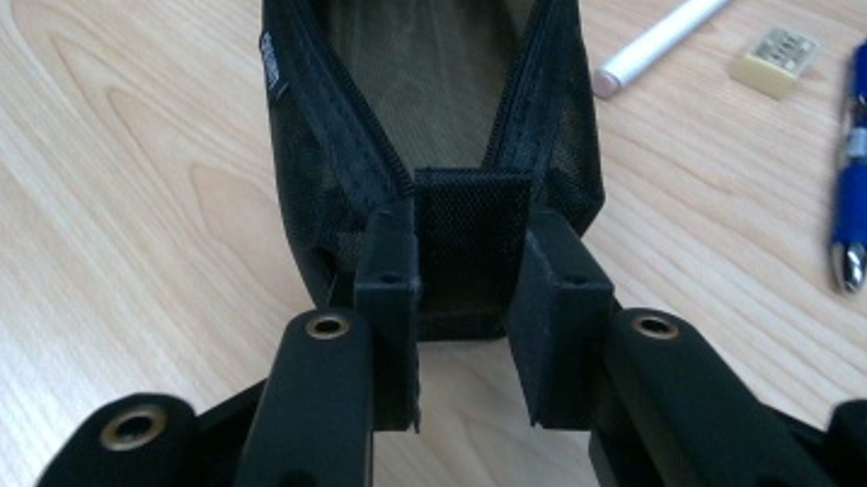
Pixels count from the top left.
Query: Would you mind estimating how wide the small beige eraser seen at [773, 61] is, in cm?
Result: 2.1cm
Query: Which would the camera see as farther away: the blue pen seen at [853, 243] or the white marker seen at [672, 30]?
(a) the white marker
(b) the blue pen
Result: (a)
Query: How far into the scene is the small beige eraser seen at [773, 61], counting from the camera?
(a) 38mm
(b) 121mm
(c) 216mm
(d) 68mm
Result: (c)
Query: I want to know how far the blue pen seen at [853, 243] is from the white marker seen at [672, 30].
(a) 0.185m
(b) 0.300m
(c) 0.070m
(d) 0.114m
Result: (d)
